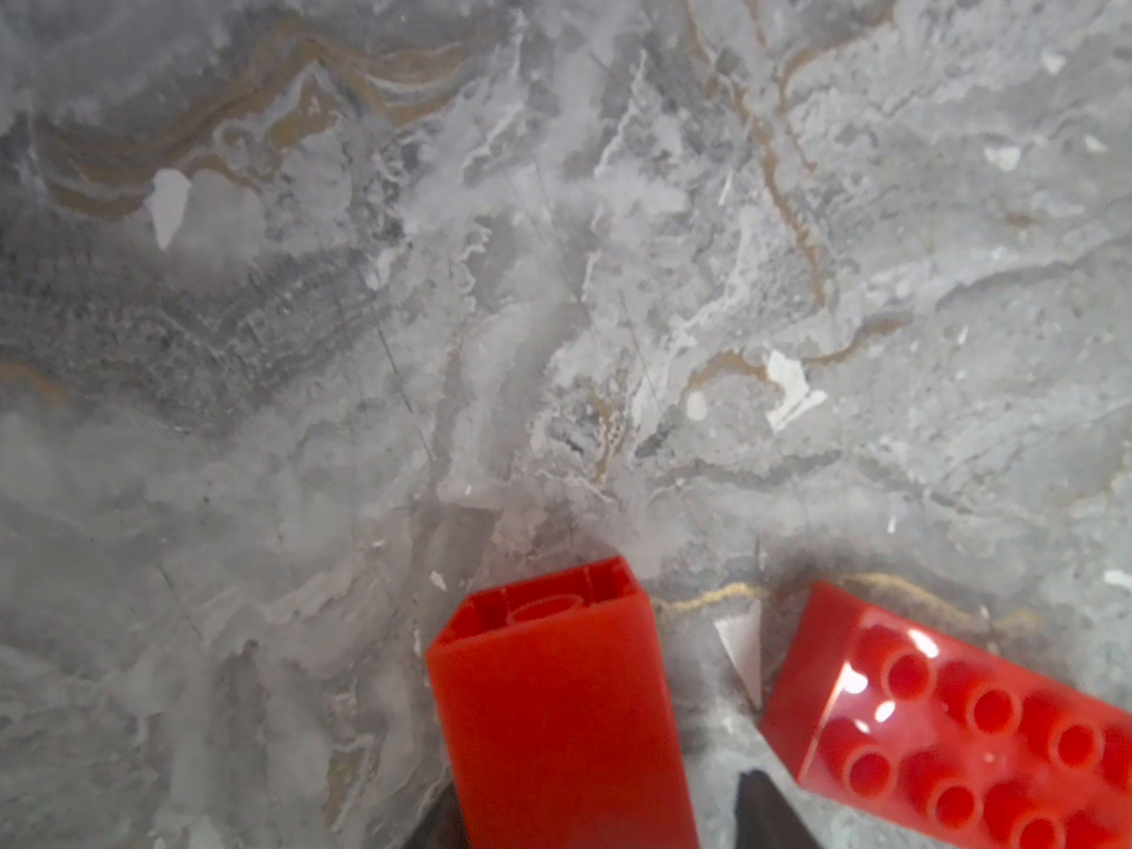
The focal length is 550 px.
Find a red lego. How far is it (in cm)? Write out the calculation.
Pixel: (921, 730)
Opposite edges: (934, 837), (1007, 662)
Span in the image = √((1007 − 934)² + (837 − 662)²) = 190 px
True span ≈ 3.0 cm
Depth = focal length × true span / span in the image = 550 × 3.0 / 190 = 8.7 cm
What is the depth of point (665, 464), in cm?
10.7
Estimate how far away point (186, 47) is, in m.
0.096
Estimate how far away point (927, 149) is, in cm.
10.7
